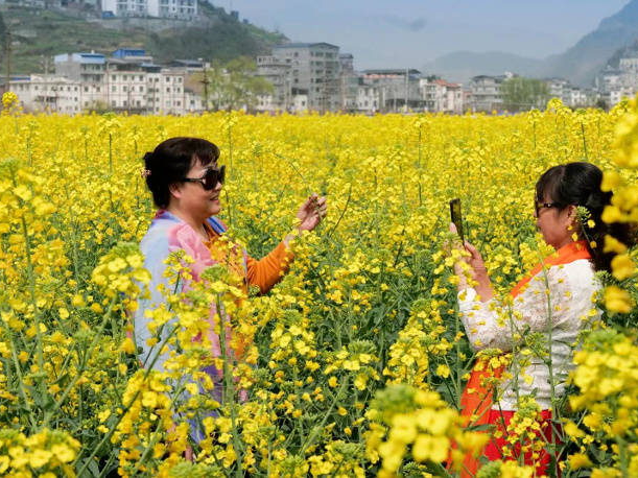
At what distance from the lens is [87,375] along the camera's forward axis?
9.40 ft

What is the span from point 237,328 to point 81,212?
8.99 ft

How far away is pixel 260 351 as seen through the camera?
398 cm

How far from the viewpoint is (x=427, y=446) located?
4.07ft

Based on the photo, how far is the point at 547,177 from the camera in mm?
3328

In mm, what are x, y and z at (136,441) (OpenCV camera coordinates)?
(-477, 530, 2294)

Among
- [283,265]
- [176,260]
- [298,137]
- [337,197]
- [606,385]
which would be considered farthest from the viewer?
[298,137]

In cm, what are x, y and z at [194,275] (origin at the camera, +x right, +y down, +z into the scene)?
(-47, 14, 332)

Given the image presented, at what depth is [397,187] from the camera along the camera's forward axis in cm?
612

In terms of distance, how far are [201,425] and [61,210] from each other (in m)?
3.37

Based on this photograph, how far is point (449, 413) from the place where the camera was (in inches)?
49.7

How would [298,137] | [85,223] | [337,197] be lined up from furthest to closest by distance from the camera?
[298,137] > [85,223] > [337,197]

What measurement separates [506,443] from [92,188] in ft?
11.0

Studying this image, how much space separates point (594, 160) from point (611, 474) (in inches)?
246

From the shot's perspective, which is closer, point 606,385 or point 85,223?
point 606,385

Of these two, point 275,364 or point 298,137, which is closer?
point 275,364

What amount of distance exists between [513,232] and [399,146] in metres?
1.20

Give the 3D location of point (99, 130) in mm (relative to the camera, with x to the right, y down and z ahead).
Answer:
(-1824, -899, 7320)

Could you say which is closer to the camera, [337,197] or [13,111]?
[337,197]

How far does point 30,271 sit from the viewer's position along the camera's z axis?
2.31 meters

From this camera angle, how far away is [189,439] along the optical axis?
2.92 metres

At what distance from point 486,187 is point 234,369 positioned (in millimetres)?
4985

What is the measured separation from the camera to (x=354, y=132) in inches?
660
